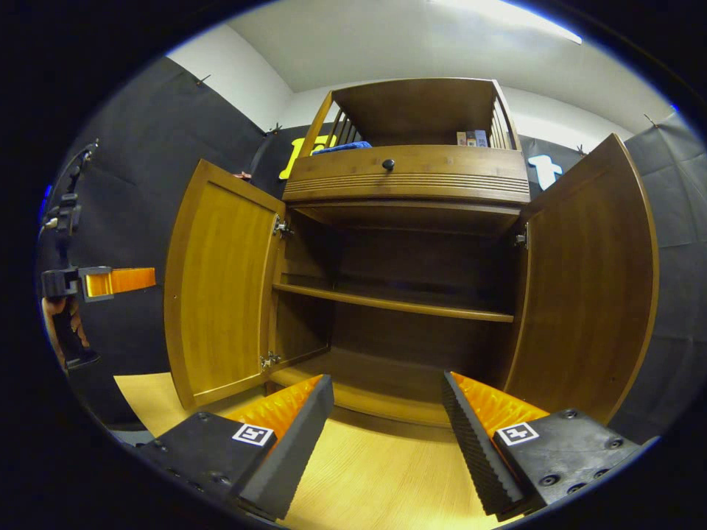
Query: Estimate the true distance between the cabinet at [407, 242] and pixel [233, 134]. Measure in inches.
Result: approx 45.2 in
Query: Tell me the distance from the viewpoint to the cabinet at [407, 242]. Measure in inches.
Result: Around 32.0 in.
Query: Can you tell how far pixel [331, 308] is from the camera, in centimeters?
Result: Approximately 87.5 cm.
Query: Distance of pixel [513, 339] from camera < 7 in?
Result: No
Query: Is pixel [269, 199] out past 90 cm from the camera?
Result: No
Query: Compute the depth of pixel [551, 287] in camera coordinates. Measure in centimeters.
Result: It's about 23.3 cm away.
